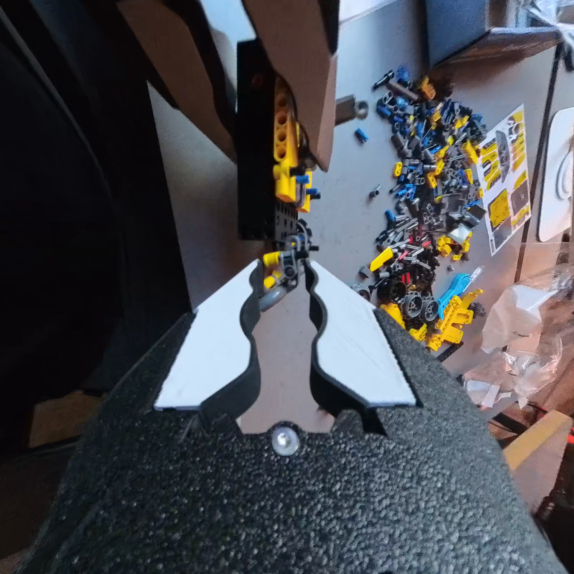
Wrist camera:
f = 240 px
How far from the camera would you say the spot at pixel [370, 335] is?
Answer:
approximately 8.4 centimetres
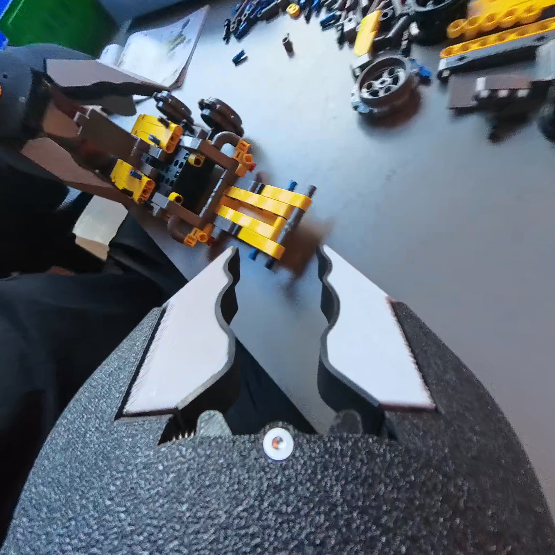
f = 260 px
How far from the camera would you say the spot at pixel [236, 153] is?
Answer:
approximately 18.9 centimetres
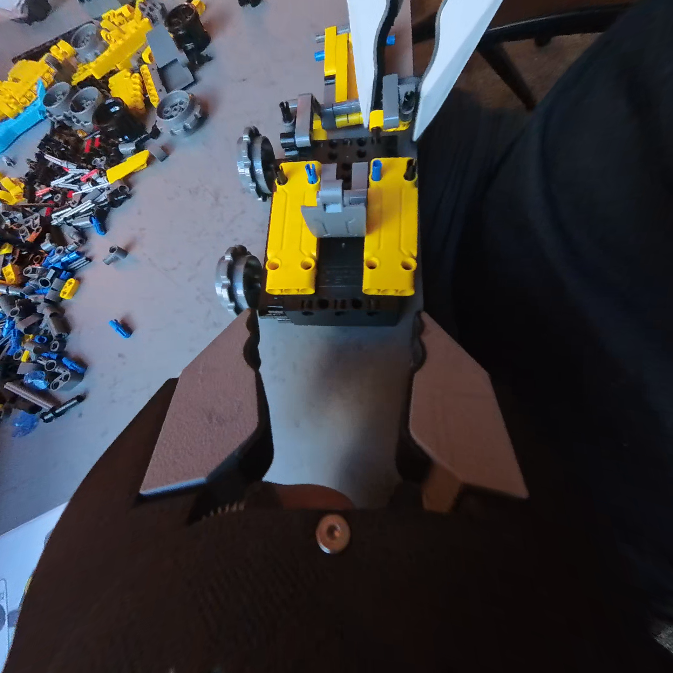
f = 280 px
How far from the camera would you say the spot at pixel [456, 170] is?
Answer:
approximately 26.0 centimetres
